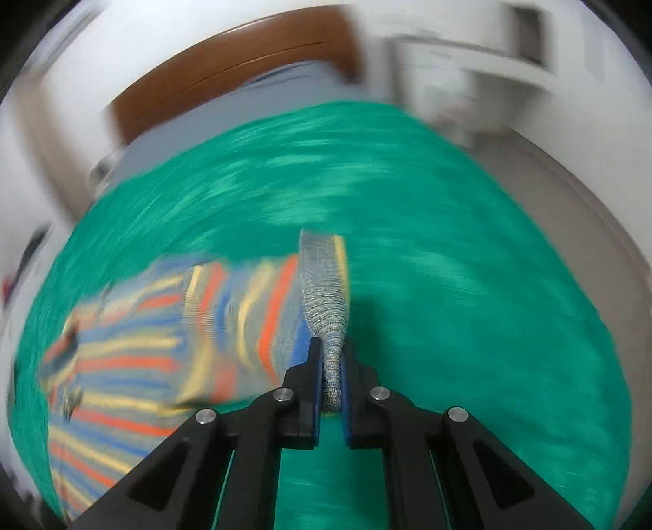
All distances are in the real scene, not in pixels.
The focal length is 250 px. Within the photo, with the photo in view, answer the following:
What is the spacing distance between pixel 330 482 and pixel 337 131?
60.6 cm

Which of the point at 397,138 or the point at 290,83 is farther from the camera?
the point at 290,83

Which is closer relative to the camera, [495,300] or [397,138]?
[495,300]

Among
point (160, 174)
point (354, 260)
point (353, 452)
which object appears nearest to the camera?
point (353, 452)

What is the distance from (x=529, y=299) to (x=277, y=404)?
23.3 centimetres

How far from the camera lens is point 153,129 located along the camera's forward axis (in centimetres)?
111.0

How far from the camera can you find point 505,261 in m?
0.21

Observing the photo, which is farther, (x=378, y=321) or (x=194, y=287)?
(x=194, y=287)

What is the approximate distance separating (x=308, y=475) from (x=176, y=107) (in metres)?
1.92

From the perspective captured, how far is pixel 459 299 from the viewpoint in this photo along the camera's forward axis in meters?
0.20

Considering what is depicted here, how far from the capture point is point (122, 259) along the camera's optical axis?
1.237 feet

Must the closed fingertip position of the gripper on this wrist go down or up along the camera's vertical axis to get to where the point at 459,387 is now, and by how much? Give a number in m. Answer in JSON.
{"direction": "down", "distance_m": 0.047}

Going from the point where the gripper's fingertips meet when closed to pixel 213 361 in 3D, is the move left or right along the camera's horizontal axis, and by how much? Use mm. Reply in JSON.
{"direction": "left", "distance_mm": 109}

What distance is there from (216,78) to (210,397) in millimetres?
1740

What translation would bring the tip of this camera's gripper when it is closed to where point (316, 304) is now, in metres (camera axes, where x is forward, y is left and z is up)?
(0.003, 0.008, 0.023)

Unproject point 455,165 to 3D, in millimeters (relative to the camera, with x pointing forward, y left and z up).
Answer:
(357, -216, 193)

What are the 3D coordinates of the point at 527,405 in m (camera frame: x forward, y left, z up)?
(0.131, -0.155, -0.098)

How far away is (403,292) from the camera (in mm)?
220

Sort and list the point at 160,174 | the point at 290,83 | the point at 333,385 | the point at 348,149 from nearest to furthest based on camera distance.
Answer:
the point at 333,385
the point at 348,149
the point at 160,174
the point at 290,83

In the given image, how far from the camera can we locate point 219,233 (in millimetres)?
340

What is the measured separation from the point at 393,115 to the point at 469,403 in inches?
27.77

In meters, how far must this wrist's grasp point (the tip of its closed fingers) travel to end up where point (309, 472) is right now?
0.11

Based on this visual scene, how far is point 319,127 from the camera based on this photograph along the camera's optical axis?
54.8 cm

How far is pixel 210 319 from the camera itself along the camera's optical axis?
0.24 m

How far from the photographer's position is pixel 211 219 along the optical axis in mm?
372

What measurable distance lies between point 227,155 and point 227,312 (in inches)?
20.28

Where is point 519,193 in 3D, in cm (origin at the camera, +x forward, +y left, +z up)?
(110.7, -113.3, 50.8)
